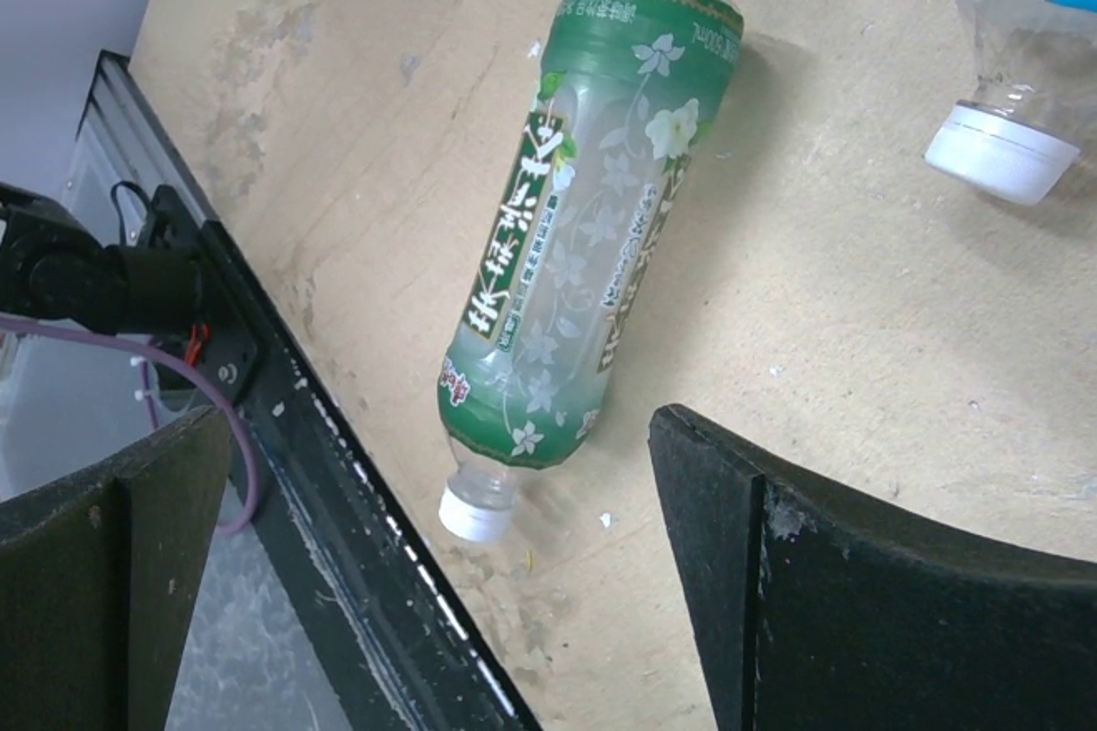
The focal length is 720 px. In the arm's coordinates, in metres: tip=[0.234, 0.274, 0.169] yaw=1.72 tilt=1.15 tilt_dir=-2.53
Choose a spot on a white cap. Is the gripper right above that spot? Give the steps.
White cap: at (477, 510)
Going straight down, the gripper lands at: (746, 401)
Error right in the image ≈ -0.093 m
Error up in the image ≈ -0.045 m
Image right, in the arm's axes = (cos(yaw), sin(yaw)) = (cos(1.72), sin(1.72)) = (-0.149, 0.989)
Image up, in the arm's axes = (-sin(yaw), cos(yaw)) = (-0.989, -0.149)
Move = error right × image right + error up × image up = -0.093 × (-0.149, 0.989) + (-0.045) × (-0.989, -0.149) = (0.058, -0.085) m
Goal = tip + move = (0.234, 0.274) + (0.058, -0.085) = (0.292, 0.189) m
Distance to move = √(0.058² + (-0.085)²) = 0.103 m
Lined up (within 0.02 m)? 0.103 ≥ 0.02, so no
